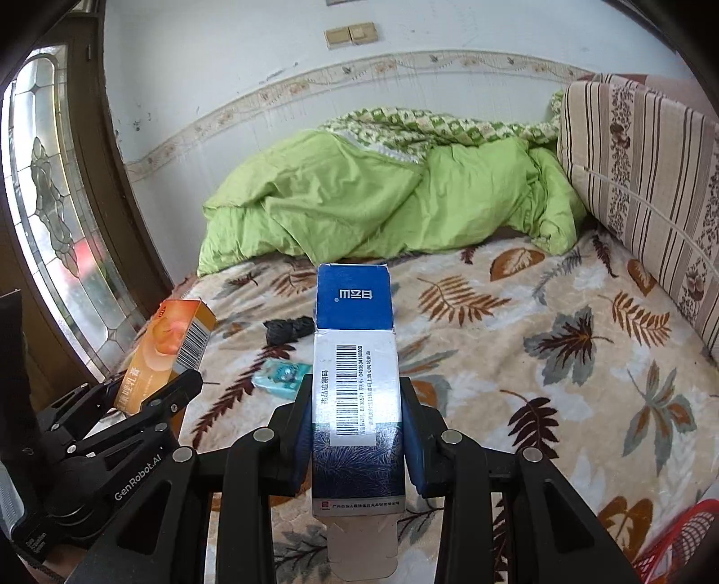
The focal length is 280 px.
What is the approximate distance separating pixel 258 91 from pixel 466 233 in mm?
849

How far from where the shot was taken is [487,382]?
295 mm

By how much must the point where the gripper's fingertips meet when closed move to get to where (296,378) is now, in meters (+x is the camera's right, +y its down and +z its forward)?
(-0.076, 0.053, 0.213)

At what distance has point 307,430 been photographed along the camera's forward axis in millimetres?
90

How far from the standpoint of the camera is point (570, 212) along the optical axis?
449mm

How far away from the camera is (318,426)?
9.6 cm

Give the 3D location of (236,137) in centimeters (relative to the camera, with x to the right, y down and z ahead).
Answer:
(-43.3, -63.0, 79.9)

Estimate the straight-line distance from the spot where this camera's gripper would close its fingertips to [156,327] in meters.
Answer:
0.154

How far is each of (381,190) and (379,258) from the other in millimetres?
161

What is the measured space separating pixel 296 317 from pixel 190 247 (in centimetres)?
88.9

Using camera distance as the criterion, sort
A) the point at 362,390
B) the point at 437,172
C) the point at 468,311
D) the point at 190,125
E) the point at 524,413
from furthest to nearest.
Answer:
the point at 190,125 → the point at 437,172 → the point at 468,311 → the point at 524,413 → the point at 362,390

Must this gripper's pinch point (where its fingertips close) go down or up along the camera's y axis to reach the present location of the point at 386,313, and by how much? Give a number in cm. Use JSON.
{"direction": "up", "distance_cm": 3.5}

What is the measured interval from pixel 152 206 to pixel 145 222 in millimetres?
84

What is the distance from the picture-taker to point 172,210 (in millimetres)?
956

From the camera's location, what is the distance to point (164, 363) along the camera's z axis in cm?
14.8

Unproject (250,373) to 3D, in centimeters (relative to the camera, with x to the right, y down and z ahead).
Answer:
(-16.1, 9.8, 39.8)

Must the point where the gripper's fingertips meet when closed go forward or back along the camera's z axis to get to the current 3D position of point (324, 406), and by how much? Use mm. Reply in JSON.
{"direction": "back", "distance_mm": 30}

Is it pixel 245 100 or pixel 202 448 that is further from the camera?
pixel 245 100

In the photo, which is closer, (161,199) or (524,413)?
(524,413)

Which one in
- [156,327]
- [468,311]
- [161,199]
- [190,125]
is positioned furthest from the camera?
[161,199]

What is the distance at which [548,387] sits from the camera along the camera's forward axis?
25.8 centimetres

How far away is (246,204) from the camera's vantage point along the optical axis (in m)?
0.624

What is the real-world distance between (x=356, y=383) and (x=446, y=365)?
0.264 m

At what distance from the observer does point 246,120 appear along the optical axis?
0.762 metres

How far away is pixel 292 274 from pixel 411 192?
0.342 m

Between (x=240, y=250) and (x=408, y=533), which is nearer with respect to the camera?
(x=408, y=533)

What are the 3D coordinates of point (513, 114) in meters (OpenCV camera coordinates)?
(0.564, -0.691, 0.671)
